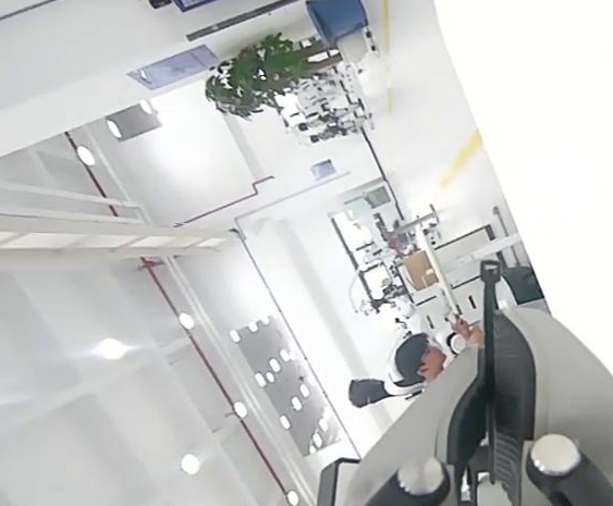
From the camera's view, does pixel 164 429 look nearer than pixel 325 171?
Yes

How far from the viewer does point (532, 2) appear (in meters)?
0.321

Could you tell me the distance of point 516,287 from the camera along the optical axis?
2935mm

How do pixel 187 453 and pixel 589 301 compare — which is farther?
pixel 187 453

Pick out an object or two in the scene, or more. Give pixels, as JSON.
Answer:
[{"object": "thin black zip tie", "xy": [490, 322]}]

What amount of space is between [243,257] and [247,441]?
7.612 ft

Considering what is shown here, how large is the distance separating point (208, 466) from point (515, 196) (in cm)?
582.0

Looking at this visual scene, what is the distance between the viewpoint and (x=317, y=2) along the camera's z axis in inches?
214.06

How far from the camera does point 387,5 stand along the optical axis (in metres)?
4.403

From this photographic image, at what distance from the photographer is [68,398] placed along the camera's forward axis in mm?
5126

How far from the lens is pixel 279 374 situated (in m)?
6.652

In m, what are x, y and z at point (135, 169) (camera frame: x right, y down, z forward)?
(-1.849, -0.915, 7.311)

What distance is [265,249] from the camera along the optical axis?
677.2cm

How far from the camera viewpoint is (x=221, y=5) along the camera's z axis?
5.376 metres

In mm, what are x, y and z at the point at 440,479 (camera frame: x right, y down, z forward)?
(22, 39, 77)

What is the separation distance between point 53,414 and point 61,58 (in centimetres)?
302.4

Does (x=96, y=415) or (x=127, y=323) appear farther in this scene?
(x=127, y=323)

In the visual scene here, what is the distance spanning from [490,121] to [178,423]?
575.7cm
